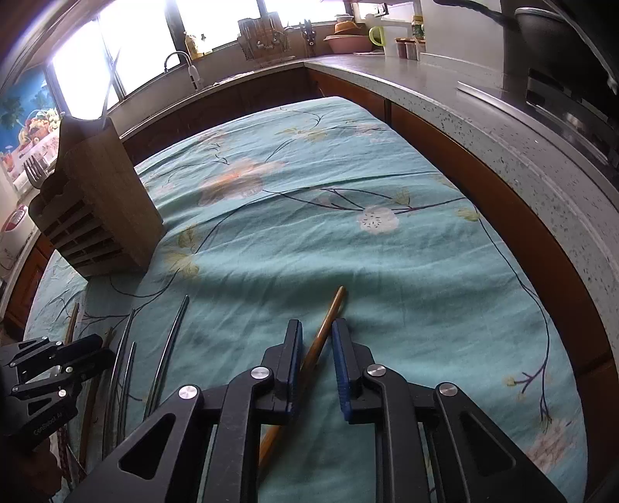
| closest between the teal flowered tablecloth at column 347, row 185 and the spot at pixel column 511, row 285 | the spot at pixel column 511, row 285 |
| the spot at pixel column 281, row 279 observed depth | 5.9 inches |
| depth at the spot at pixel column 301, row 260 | 6.2 inches |
